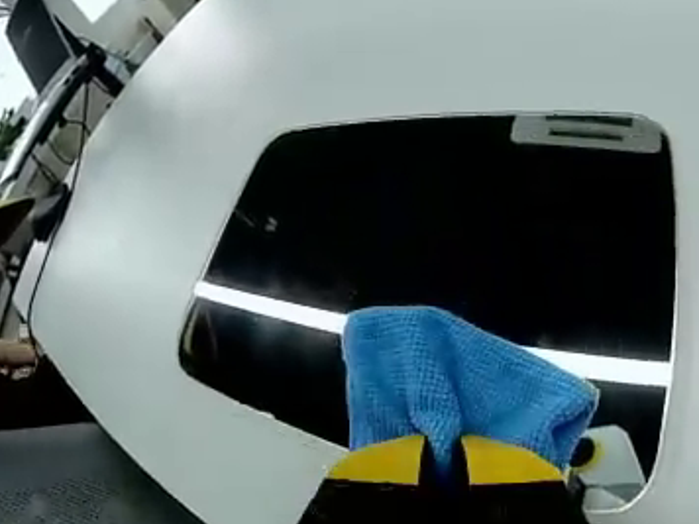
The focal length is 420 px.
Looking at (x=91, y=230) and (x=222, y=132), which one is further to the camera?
(x=91, y=230)

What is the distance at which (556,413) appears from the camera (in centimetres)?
9.6

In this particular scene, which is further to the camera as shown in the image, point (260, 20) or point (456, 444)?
point (260, 20)

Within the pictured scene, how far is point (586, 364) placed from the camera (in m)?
0.117

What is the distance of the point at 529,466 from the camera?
80 millimetres

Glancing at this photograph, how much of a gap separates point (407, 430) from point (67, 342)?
350 mm

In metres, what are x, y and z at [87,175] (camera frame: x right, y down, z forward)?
(-0.385, -0.119, 0.502)

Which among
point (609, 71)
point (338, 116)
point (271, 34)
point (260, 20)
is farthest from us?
point (260, 20)

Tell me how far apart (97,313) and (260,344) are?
0.203 meters

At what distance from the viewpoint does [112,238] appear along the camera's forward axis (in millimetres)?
341

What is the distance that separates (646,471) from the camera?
0.297 ft

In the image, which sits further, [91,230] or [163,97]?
[163,97]

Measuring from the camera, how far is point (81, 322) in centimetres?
31.2

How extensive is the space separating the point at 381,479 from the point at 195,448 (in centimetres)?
14.4

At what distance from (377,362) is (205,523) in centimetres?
13.1

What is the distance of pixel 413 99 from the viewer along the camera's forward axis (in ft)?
0.730

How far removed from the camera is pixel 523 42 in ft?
0.674

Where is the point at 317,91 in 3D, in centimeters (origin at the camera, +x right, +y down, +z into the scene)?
(-2.6, -12.0, 27.6)

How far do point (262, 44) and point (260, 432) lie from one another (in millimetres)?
365

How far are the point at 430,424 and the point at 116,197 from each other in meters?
0.401

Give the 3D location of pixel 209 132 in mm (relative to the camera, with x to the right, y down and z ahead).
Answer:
(-124, -109, 330)

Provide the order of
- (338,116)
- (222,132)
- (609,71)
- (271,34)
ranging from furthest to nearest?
(271,34), (222,132), (338,116), (609,71)

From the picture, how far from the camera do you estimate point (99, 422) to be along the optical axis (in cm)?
24.1
